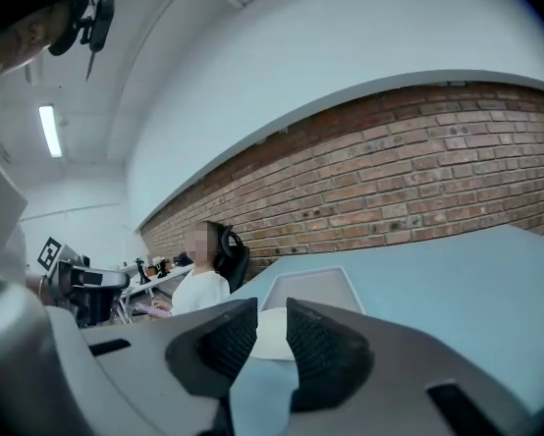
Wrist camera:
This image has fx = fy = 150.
farther object (the bowl at pixel x=266, y=336 | the tray at pixel x=318, y=290): The tray.
farther object (point x=320, y=175 | point x=401, y=190): Point x=320, y=175.
farther object (point x=168, y=165 | point x=316, y=161): Point x=168, y=165.
farther object (point x=317, y=93 | point x=136, y=227): Point x=136, y=227.
